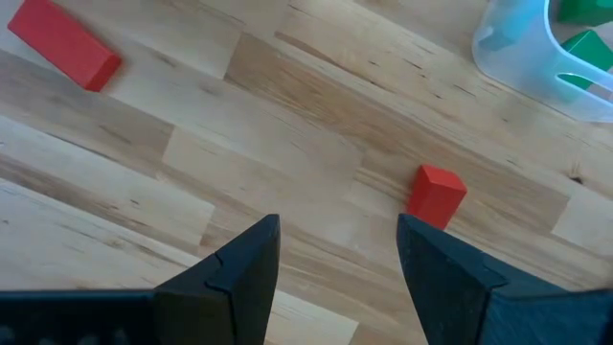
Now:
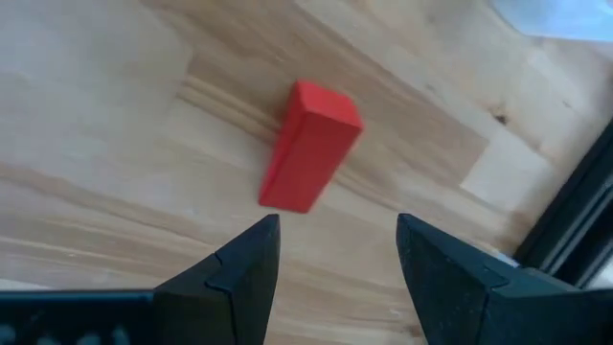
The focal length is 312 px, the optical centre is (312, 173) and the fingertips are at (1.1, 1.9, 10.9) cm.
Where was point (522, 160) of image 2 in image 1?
[606, 211]
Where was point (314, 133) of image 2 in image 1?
[434, 196]
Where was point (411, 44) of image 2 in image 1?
[494, 137]
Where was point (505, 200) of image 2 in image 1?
[599, 246]
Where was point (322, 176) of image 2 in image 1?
[442, 224]
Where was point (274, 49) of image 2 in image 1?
[407, 149]
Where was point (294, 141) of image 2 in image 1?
[421, 201]
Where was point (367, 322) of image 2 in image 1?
out of view
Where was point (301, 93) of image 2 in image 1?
[425, 173]
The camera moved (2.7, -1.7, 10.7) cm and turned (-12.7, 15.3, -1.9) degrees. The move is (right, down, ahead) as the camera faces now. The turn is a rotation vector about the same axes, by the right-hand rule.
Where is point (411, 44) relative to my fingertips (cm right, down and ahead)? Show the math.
In image 1: (494, 137)
Lens distortion: small
Without the rotation = (494, 137) rotated by (12.7, -15.3, 1.9) degrees = (403, 76)
Shift in y = 76 − 44 = 32 px
Pixels from centre = 76 − 173 = -97 px
Depth = (focal length × move down − pixels from centre × move ahead) / shift = (312 × (-1.7) − (-97) × 10.7) / 32 = (-530.4 − (-1037.9)) / 32 = 507.5 / 32 = 15.9 cm
Right of the camera = (x − centre x) × depth / focal length = (411 − 312) × 15.9 / 312 = 5.0 cm
Down from the camera = (y − centre y) × depth / focal length = (44 − 173) × 15.9 / 312 = -6.6 cm
From the fingertips = (right, down, depth) − fingertips = (5.0, -6.6, 15.9) − (1.1, 1.9, 10.9) = (3.9, -8.5, 5.0) cm
Would the fingertips close on that exact spot? no
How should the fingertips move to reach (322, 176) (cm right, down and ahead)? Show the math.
In image 1: (442, 224)
Lens distortion: small
Without the rotation = (442, 224) rotated by (12.7, -15.3, 1.9) degrees = (350, 156)
Shift in x = 350 − 322 = 28 px
Pixels from centre = 350 − 312 = 38 px
Depth = (focal length × move right − pixels from centre × move ahead) / shift = (312 × 2.7 − 38 × 10.7) / 28 = (842.4 − 406.6) / 28 = 435.8 / 28 = 15.6 cm
Right of the camera = (x − centre x) × depth / focal length = (322 − 312) × 15.6 / 312 = 0.5 cm
Down from the camera = (y − centre y) × depth / focal length = (176 − 173) × 15.6 / 312 = 0.1 cm
From the fingertips = (right, down, depth) − fingertips = (0.5, 0.1, 15.6) − (1.1, 1.9, 10.9) = (-0.6, -1.8, 4.7) cm
Would the fingertips close on that exact spot? no
